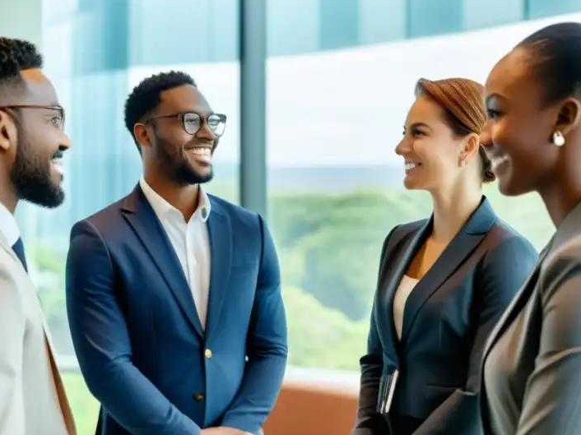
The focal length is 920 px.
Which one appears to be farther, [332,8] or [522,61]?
[332,8]

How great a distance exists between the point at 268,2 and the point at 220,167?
3.22ft

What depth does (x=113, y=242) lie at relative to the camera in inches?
105

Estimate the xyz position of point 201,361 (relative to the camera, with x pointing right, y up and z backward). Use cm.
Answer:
(-26, -41, -265)

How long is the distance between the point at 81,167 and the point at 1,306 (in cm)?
397

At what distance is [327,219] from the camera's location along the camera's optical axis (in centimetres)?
508

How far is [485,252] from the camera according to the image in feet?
8.07

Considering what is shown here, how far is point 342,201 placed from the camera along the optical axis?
502 centimetres

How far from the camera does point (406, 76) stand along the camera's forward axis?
4746 millimetres

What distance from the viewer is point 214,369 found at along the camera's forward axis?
2.66 metres

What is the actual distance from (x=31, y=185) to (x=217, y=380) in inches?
37.6

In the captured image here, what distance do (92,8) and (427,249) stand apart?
357cm

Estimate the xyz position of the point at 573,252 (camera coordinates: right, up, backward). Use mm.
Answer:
(450, -56, -1476)

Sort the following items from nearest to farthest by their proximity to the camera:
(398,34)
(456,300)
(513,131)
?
(513,131) < (456,300) < (398,34)

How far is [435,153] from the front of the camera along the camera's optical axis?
2584 millimetres

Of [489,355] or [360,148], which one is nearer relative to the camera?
[489,355]

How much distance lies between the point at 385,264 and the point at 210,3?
9.76 ft

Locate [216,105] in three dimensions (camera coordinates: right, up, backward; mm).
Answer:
(-418, 635, -5188)

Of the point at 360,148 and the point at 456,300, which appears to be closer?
the point at 456,300

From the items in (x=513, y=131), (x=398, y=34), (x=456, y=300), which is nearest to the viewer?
(x=513, y=131)

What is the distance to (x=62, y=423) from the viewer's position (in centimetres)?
188

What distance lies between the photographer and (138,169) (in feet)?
17.6

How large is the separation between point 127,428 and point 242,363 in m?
0.40
